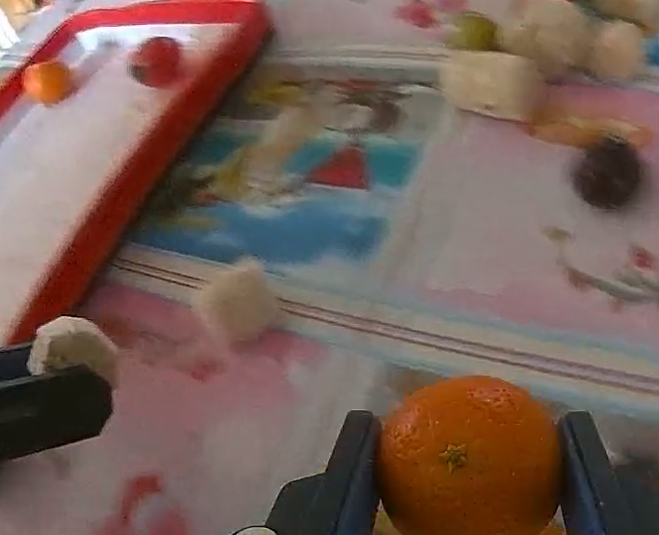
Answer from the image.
Could you estimate how far pixel [349, 426] is from the camera? Roughly is fine. 11 cm
depth check: pixel [483, 7] vs pixel [363, 427], which is farther pixel [483, 7]
I'd like the distance from the camera to pixel [250, 253]. Roughly is fine. 24 cm
what's the real distance pixel [363, 427] to pixel [637, 198]
Roughly is fine. 15 cm
Along the viewing direction, how far away is pixel [637, 198]? Roughly is fine. 20 cm
